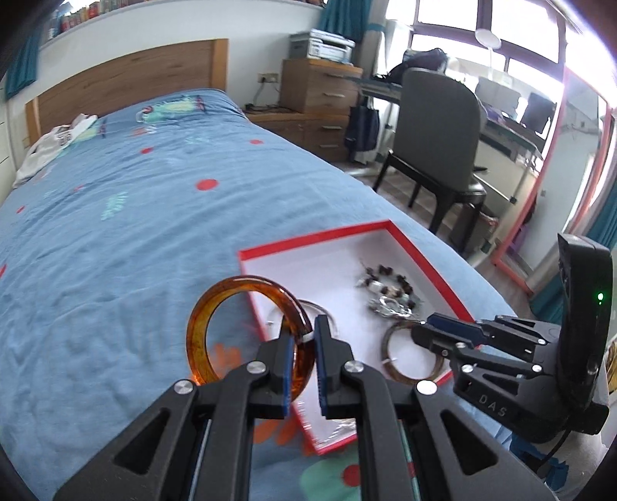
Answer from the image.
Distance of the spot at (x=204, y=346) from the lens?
Depth: 11.8 cm.

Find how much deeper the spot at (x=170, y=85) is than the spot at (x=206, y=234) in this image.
73.7 cm, approximately.

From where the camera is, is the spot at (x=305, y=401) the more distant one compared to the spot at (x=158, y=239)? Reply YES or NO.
NO.

